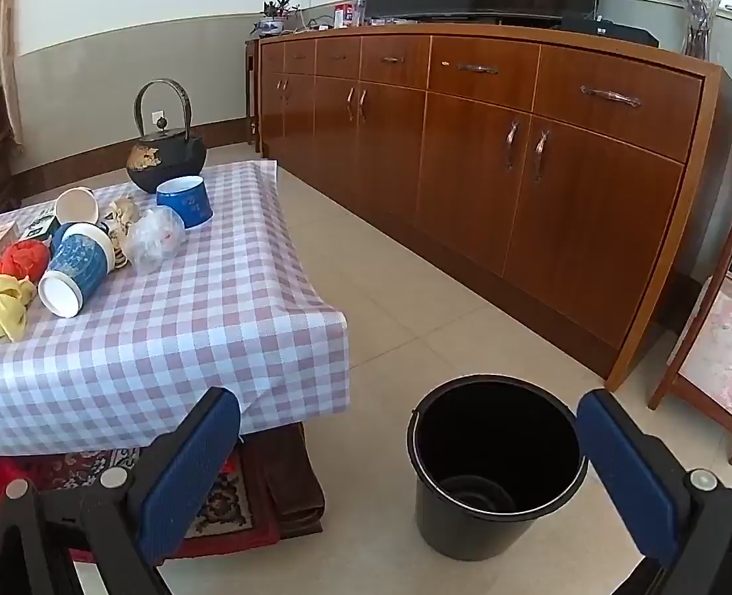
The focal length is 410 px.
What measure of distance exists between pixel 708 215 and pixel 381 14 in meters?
1.534

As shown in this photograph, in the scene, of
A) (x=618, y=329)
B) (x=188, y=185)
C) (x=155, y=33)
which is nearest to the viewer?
(x=188, y=185)

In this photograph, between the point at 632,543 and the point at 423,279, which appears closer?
the point at 632,543

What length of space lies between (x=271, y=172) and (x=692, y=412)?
1134mm

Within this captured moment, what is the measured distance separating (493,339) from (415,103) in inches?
29.11

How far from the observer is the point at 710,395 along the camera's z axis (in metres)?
0.651

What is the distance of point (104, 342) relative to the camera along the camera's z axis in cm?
30.8

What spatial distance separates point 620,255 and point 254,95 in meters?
2.329

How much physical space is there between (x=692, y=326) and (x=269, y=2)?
2.795 metres

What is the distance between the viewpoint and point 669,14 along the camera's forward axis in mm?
674

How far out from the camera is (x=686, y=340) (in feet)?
2.167

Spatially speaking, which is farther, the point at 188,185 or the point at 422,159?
the point at 422,159

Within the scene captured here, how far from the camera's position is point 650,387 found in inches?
32.67

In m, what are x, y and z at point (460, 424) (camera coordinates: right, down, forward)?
(0.147, 0.202, 0.608)

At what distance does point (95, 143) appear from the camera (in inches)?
85.60

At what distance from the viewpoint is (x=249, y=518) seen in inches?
20.48

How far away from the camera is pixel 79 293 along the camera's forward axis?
326 millimetres

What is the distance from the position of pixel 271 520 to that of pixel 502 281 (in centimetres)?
84.5

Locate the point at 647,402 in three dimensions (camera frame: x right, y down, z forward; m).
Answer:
(0.676, 0.271, 0.790)

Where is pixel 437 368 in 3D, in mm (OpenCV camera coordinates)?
(167, 169, 935)

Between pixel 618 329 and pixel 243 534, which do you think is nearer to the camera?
pixel 243 534

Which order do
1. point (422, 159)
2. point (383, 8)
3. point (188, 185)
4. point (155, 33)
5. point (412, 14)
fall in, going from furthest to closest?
point (155, 33)
point (383, 8)
point (412, 14)
point (422, 159)
point (188, 185)

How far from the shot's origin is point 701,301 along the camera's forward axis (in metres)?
0.630
